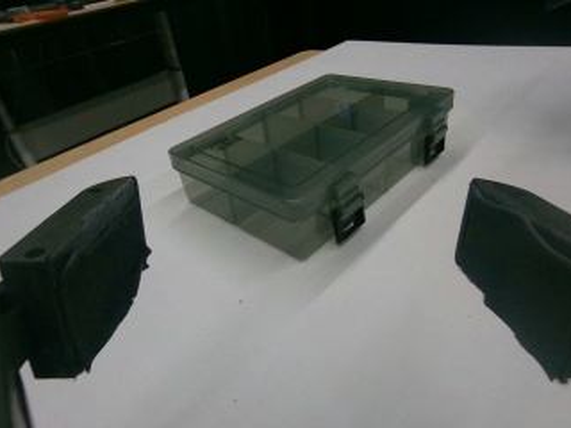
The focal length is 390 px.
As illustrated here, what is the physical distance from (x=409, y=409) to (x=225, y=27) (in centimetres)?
220.7

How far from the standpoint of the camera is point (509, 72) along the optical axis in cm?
47.4

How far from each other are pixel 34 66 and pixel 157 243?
172.0cm

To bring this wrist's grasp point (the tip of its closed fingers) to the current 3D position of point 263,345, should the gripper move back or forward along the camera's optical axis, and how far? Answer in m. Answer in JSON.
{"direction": "forward", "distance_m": 0.081}

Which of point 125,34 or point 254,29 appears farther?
point 254,29

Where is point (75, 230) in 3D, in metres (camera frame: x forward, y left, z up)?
(0.072, 0.040, -0.003)

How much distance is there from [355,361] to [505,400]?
61 millimetres

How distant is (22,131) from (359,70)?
1448 millimetres

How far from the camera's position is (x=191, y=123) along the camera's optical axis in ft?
1.51

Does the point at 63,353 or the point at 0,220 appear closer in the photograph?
the point at 63,353

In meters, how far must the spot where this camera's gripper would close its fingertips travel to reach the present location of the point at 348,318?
0.10

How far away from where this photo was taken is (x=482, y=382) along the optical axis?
0.17m

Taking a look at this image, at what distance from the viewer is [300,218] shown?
218 millimetres

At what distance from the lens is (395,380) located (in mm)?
171

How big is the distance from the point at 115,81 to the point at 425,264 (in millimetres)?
1869

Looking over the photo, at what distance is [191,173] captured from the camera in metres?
0.28

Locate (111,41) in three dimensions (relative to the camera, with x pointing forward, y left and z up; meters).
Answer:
(1.672, 0.770, 0.762)

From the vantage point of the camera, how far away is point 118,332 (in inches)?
8.26

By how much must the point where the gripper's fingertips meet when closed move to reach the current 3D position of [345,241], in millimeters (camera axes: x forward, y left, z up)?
(140, -32, -12)

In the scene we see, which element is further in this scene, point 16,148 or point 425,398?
point 16,148

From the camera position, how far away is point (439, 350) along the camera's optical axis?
18.0 cm

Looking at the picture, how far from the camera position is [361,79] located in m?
0.37

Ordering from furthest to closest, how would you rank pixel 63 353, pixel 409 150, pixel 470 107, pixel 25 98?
pixel 25 98
pixel 470 107
pixel 409 150
pixel 63 353

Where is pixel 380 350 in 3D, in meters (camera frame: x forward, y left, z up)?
(0.184, -0.045, -0.065)

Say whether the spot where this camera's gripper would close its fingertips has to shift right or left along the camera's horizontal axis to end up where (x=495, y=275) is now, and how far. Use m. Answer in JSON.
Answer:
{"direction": "right", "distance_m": 0.040}

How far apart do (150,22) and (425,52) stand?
5.027 feet

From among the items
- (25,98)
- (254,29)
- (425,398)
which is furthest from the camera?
(254,29)
